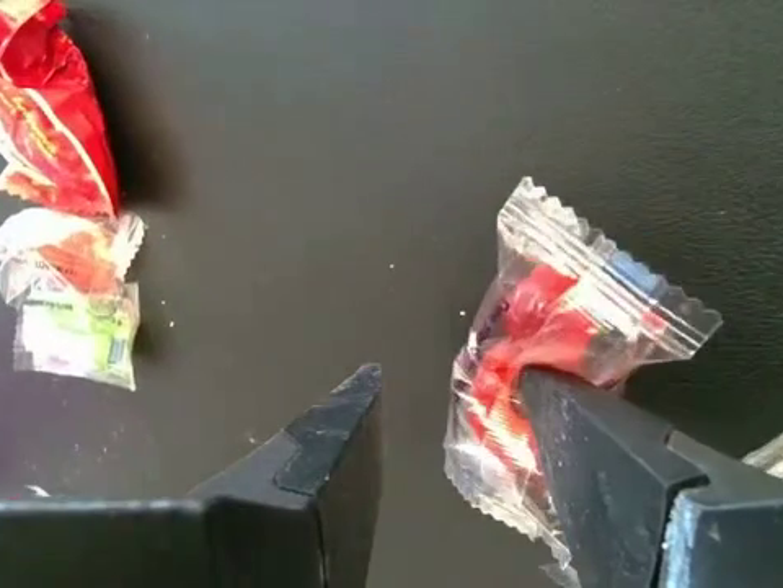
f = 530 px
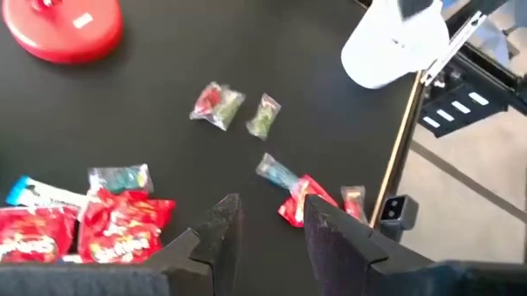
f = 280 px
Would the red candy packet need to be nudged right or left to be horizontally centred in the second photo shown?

right

